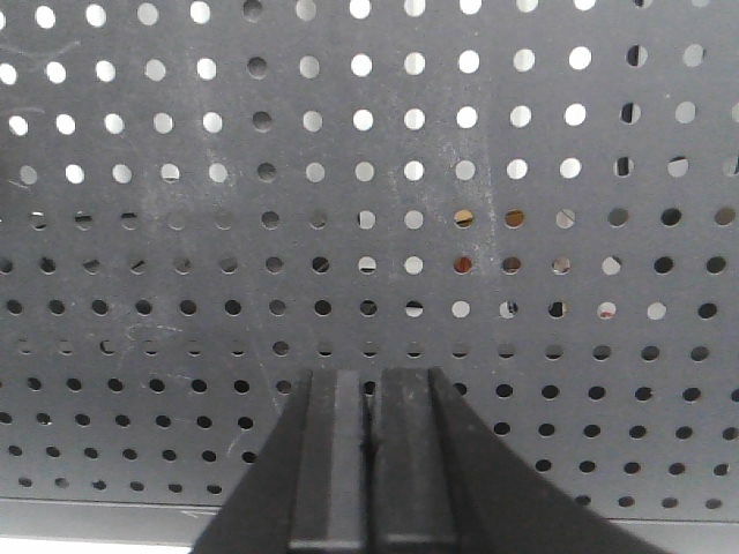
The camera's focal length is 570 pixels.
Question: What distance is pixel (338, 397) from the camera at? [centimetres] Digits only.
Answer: 9.9

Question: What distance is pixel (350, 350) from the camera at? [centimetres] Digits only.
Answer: 20.2

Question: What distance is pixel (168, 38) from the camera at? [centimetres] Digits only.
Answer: 17.4

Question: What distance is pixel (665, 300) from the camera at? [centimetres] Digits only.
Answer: 18.7

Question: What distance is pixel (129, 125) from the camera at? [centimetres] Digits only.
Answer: 18.2

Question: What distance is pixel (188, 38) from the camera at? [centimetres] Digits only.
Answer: 17.3

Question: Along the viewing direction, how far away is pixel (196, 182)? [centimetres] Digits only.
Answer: 18.6

